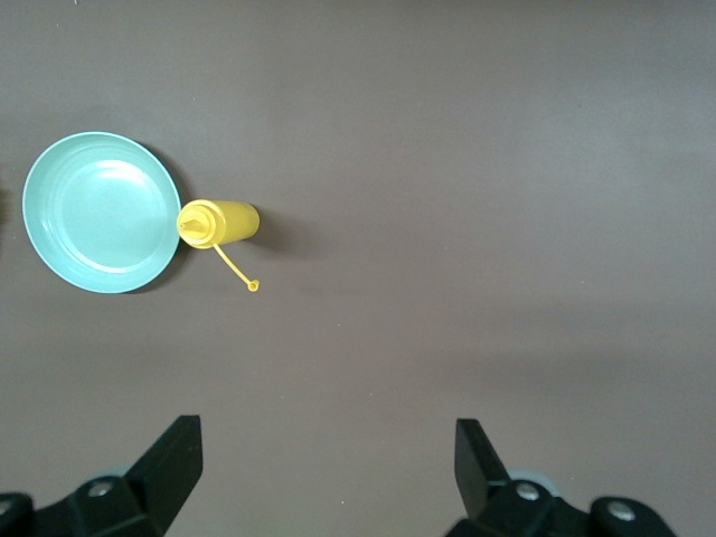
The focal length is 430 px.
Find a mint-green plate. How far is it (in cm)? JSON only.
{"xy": [101, 198], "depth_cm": 54.9}
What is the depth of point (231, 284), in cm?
56.8
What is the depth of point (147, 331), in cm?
58.1
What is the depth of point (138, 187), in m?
0.55
